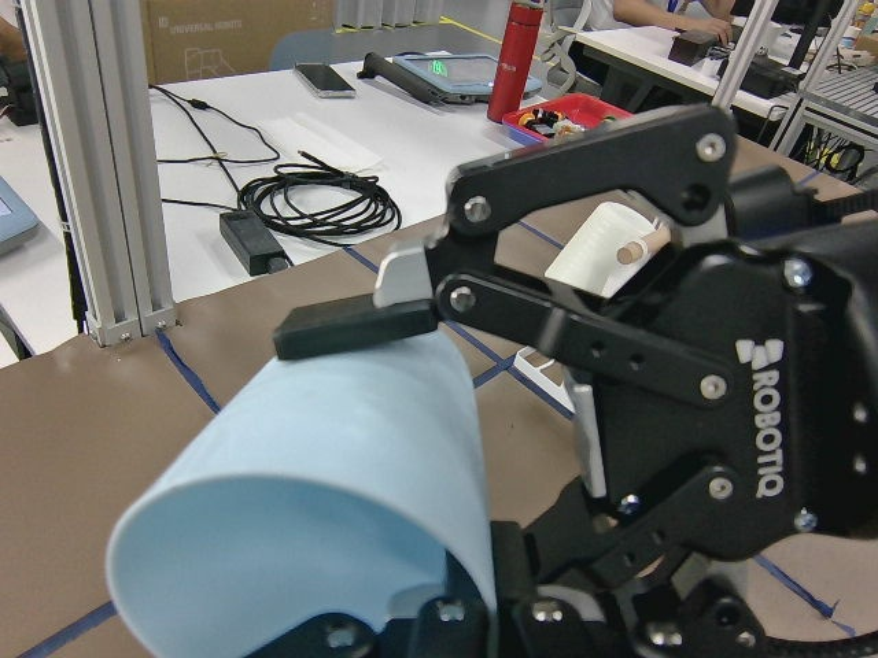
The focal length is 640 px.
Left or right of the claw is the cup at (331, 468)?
Left

